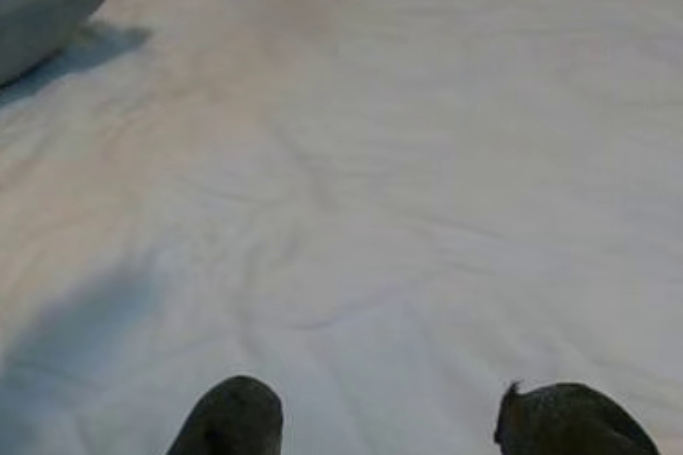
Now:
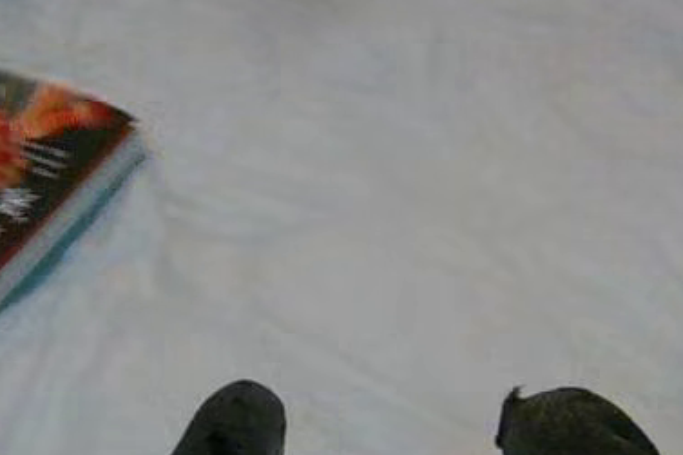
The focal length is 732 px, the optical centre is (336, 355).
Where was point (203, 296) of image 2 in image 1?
[350, 211]
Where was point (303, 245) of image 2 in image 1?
[412, 178]
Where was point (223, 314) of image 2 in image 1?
[368, 220]
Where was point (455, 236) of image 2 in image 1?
[520, 163]
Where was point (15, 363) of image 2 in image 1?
[229, 259]
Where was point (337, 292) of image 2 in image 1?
[446, 201]
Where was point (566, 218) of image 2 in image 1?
[596, 146]
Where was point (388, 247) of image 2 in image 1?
[473, 173]
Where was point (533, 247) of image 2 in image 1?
[577, 164]
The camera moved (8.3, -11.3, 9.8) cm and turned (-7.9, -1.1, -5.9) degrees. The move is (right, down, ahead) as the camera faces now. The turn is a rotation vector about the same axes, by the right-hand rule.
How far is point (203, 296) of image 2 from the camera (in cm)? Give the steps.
In image 1: (350, 211)
Lens distortion: small
With the camera's turn undone = (350, 211) rotated by (7.9, 1.1, 5.9) degrees = (385, 106)
Shift in y = 106 - 296 = -190 px
Pixels from centre = 106 - 355 = -249 px
Depth = (focal length * move down - pixels from centre * move ahead) / shift = (732 * (-11.3) - (-249) * 9.8) / (-190) = (-8271.6 - (-2440.2)) / (-190) = -5831.4 / (-190) = 30.7 cm
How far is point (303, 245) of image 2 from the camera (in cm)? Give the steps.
In image 1: (412, 178)
Lens distortion: small
With the camera's turn undone = (412, 178) rotated by (7.9, 1.1, 5.9) degrees = (454, 76)
Shift in y = 76 - 245 = -169 px
Pixels from centre = 76 - 355 = -279 px
Depth = (focal length * move down - pixels from centre * move ahead) / shift = (732 * (-11.3) - (-279) * 9.8) / (-169) = (-8271.6 - (-2734.2)) / (-169) = -5537.4 / (-169) = 32.8 cm
